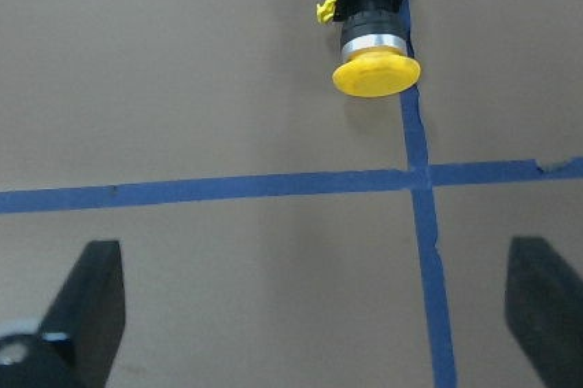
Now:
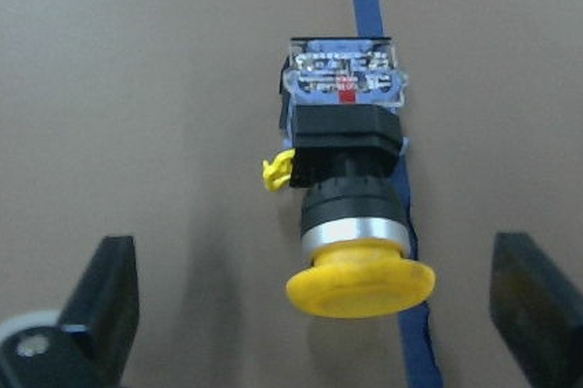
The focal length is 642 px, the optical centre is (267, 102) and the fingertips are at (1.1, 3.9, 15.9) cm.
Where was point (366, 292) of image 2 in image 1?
[380, 76]
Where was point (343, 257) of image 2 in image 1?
[366, 55]
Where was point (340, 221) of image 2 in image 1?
[364, 36]
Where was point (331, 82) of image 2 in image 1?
out of view
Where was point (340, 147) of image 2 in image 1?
out of view
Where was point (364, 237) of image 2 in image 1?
[378, 45]
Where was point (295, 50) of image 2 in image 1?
out of view
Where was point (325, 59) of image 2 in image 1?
out of view
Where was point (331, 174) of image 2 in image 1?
[359, 10]
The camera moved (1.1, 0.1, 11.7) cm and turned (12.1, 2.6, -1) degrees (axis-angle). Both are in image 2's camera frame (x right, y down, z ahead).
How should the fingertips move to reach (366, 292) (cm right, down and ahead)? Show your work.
Same point in image 1: (380, 76)
Lens distortion: small
Without the rotation = (380, 76) rotated by (-12.1, -2.6, 1) degrees = (351, 214)
Disparity in y = 214 − 292 = -78 px
Pixels from centre = 214 − 102 = 112 px
Depth = (focal length × move down − pixels from centre × move ahead) ÷ disparity = (642 × 0.1 − 112 × 11.7) ÷ (-78) = (64.2 − 1310.4) ÷ (-78) = -1246.2 ÷ (-78) = 16.0 cm
Right of the camera = (x − centre x) × depth ÷ focal length = (366 − 267) × 16.0 ÷ 642 = 2.5 cm
Down from the camera = (y − centre y) × depth ÷ focal length = (292 − 102) × 16.0 ÷ 642 = 4.7 cm
Offset = (right, down, depth) − fingertips = (2.5, 4.7, 16.0) − (1.1, 3.9, 15.9) = (1.4, 0.8, 0.1) cm
Would the fingertips close on that exact spot? yes
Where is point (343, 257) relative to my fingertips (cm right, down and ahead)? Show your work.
Same point in image 1: (366, 55)
Lens distortion: small
Without the rotation = (366, 55) rotated by (-12.1, -2.6, 1) degrees = (336, 193)
Disparity in y = 193 − 257 = -64 px
Pixels from centre = 193 − 102 = 91 px
Depth = (focal length × move down − pixels from centre × move ahead) ÷ disparity = (642 × 0.1 − 91 × 11.7) ÷ (-64) = (64.2 − 1064.7) ÷ (-64) = -1000.5 ÷ (-64) = 15.6 cm
Right of the camera = (x − centre x) × depth ÷ focal length = (343 − 267) × 15.6 ÷ 642 = 1.8 cm
Down from the camera = (y − centre y) × depth ÷ focal length = (257 − 102) × 15.6 ÷ 642 = 3.8 cm
Offset = (right, down, depth) − fingertips = (1.8, 3.8, 15.6) − (1.1, 3.9, 15.9) = (0.7, -0.1, -0.3) cm
Would the fingertips close on that exact spot? yes
